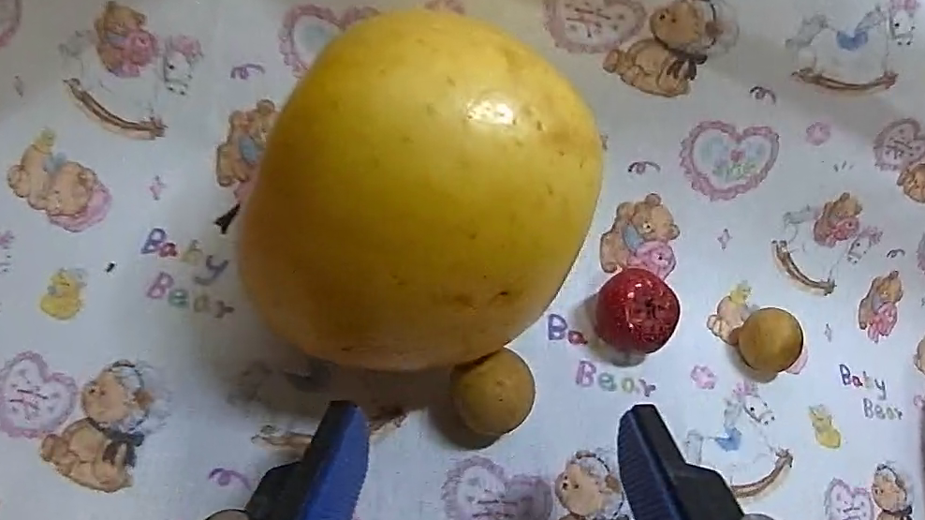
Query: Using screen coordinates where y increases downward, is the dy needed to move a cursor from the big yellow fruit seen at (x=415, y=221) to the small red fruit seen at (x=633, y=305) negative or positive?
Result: Positive.
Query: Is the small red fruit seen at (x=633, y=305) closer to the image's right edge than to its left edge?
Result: Yes.
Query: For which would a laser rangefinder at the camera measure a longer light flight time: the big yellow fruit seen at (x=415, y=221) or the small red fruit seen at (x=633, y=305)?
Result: The small red fruit.
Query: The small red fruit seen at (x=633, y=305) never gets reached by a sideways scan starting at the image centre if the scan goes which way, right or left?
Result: Left.
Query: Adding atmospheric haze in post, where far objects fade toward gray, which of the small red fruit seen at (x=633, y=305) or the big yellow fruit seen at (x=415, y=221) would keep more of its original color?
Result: The big yellow fruit.
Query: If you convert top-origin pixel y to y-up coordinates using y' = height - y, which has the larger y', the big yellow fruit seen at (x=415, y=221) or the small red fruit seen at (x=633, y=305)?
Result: The big yellow fruit.
